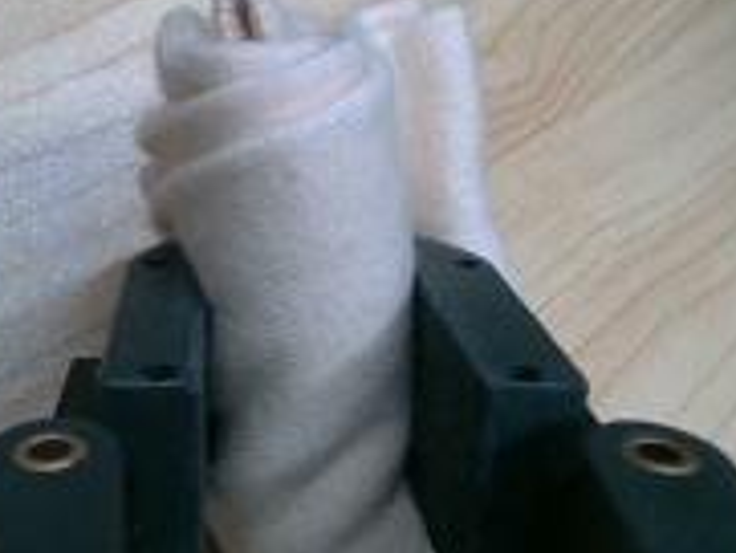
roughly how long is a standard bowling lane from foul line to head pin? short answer about 18 metres (60 feet)
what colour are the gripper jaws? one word black
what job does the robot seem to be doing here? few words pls gripping a piece of fabric
What depth would a depth sensor at the camera report for pixel 91,424? 7.0 cm
Which one is less deep in the scene, pixel 38,339 or pixel 246,63? pixel 246,63
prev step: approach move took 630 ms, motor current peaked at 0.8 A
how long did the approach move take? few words 630 ms
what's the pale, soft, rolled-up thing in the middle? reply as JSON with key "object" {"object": "cloth"}
i need the depth for pixel 542,71 17.2 cm
What distance separates the cloth at 298,164 from the camera? 8.2 cm
